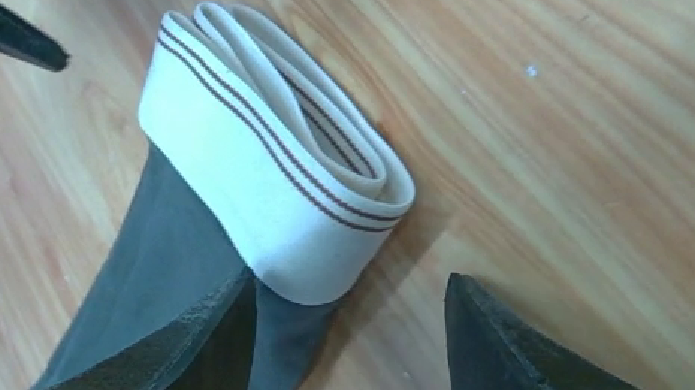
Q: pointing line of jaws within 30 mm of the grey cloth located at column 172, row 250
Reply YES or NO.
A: NO
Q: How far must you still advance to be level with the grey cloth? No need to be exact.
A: 40 mm
